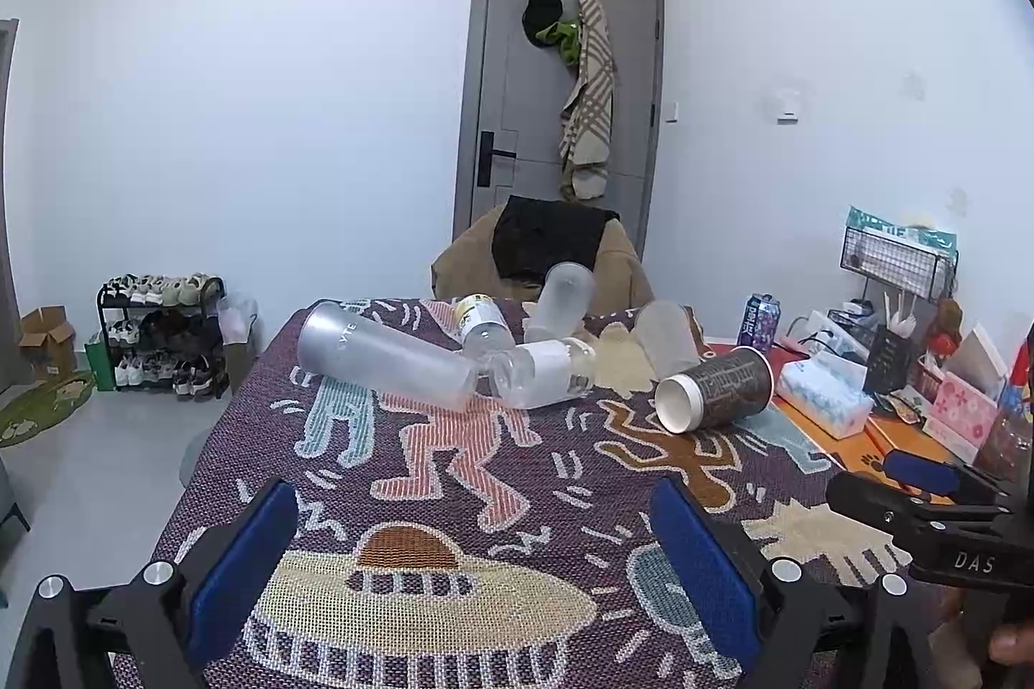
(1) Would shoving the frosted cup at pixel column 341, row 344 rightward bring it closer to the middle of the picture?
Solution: yes
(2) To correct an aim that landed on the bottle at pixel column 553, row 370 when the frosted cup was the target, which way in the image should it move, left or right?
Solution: left
